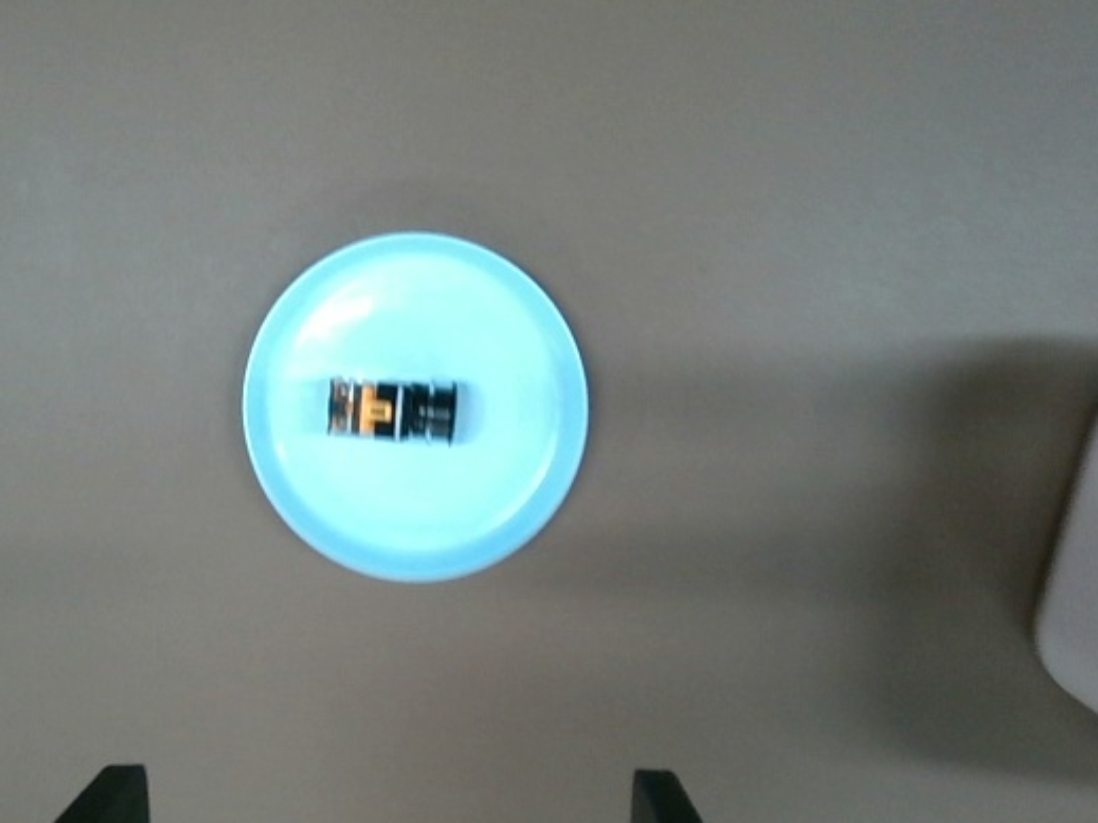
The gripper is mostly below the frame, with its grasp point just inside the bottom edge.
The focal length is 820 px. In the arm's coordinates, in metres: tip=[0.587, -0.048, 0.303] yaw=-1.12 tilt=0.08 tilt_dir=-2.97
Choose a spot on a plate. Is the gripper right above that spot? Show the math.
Plate: pixel (417, 519)
Where the gripper would land: (436, 524)
Offset right in the image ≈ -0.011 m
Offset up in the image ≈ 0.003 m
Image right, in the arm's axes = (cos(yaw), sin(yaw)) = (cos(-1.12), sin(-1.12)) = (0.436, -0.900)
Image up, in the arm's axes = (-sin(yaw), cos(yaw)) = (0.900, 0.436)
Move = offset right * image right + offset up * image up = -0.011 * (0.436, -0.900) + 0.003 * (0.900, 0.436) = (-0.002, 0.011) m
New position = tip + move = (0.587, -0.048) + (-0.002, 0.011) = (0.585, -0.037) m
Distance to move = sqrt((-0.002)^2 + 0.011^2) = 0.011 m
Lined up (within 0.02 m)? 0.011 < 0.02, so yes
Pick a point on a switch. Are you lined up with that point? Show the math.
Switch: pixel (396, 407)
Where the gripper would land: (436, 524)
Offset right in the image ≈ -0.018 m
Offset up in the image ≈ 0.068 m
Image right, in the arm's axes = (cos(yaw), sin(yaw)) = (cos(-1.12), sin(-1.12)) = (0.436, -0.900)
Image up, in the arm's axes = (-sin(yaw), cos(yaw)) = (0.900, 0.436)
Move = offset right * image right + offset up * image up = -0.018 * (0.436, -0.900) + 0.068 * (0.900, 0.436) = (0.053, 0.046) m
New position = tip + move = (0.587, -0.048) + (0.053, 0.046) = (0.640, -0.002) m
Distance to move = sqrt(0.053^2 + 0.046^2) = 0.070 m
Lined up (within 0.02 m)? 0.070 >= 0.02, so no
